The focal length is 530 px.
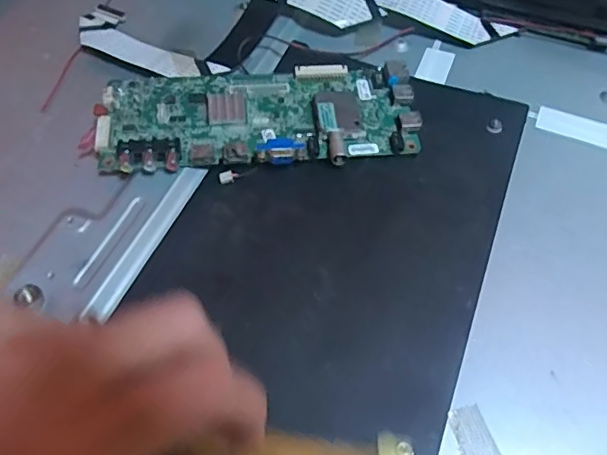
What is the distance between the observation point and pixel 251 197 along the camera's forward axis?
13.33 inches

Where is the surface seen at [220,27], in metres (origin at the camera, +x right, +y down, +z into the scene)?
(-0.066, -0.159, 0.426)

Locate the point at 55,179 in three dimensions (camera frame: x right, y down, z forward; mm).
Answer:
(-160, -31, 345)

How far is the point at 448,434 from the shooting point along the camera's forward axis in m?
0.259

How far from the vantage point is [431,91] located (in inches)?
15.40

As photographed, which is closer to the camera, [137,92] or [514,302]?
[514,302]

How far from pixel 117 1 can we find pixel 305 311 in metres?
0.318

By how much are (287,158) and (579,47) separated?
25.8 cm

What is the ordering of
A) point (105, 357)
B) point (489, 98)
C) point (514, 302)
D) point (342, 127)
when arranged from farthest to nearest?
point (489, 98) → point (342, 127) → point (514, 302) → point (105, 357)

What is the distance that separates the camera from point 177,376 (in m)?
0.161

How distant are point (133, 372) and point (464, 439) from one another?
17.4 centimetres

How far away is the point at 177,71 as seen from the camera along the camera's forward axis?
0.380 m

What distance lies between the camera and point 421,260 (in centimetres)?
31.3

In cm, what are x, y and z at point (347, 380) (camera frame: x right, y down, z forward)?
(2.2, 7.8, 27.1)

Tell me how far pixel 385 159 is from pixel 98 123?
0.617ft

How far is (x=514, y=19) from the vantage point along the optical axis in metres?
0.420

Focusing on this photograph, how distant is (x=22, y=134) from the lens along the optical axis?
0.362m

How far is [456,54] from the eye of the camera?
415 mm

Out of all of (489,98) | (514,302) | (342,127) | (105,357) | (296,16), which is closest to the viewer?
(105,357)

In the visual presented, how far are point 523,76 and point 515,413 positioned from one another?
25.0 centimetres

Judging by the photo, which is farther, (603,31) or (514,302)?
(603,31)

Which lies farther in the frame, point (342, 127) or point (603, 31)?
point (603, 31)

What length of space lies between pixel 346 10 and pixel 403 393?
29.1cm
